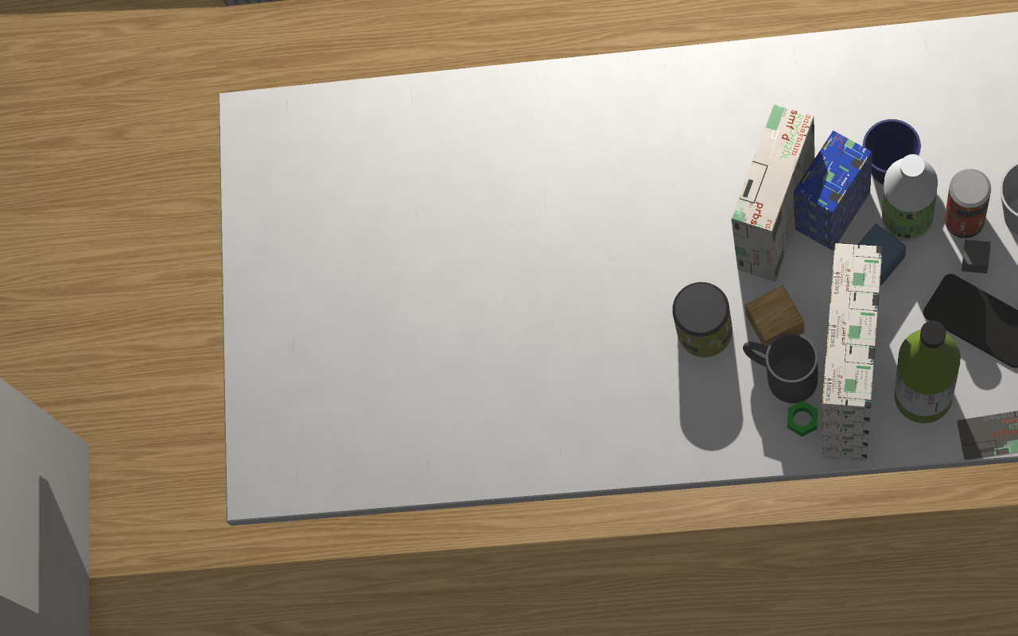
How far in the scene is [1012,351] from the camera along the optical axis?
303.3cm

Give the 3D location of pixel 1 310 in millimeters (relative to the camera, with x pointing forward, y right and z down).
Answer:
(4272, -937, -14)

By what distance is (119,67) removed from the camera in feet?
14.370

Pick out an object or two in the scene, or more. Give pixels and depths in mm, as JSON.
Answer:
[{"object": "nut", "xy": [803, 408], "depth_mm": 3039}, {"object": "box", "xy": [833, 190], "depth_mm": 2971}]

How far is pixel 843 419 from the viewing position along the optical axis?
2820mm

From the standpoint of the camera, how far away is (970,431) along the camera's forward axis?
9.903 feet

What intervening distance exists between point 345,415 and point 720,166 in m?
0.614

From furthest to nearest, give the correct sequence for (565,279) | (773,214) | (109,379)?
(109,379)
(565,279)
(773,214)

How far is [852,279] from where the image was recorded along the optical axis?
2.797 metres

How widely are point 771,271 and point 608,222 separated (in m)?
0.243

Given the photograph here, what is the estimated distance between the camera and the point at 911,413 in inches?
117.97

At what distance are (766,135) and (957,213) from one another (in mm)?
280

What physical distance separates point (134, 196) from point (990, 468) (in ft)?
5.351

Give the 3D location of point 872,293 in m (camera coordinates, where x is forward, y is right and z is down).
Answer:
(2.789, 0.438, -0.029)

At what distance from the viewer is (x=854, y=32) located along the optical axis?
3.197 m

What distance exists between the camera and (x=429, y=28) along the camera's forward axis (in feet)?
14.165

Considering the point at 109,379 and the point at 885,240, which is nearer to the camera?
the point at 885,240

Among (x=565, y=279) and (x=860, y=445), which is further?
(x=565, y=279)
